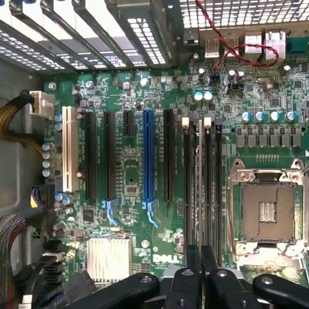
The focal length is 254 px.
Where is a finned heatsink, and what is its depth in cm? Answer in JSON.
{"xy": [109, 259], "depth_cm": 25.5}
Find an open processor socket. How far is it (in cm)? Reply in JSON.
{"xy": [268, 213], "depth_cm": 24.5}
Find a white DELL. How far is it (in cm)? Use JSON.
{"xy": [167, 259], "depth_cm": 25.8}
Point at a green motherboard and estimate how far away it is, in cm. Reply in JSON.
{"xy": [129, 167], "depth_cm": 26.2}
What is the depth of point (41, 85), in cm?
27.2
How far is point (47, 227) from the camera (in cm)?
25.7
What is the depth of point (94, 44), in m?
0.20
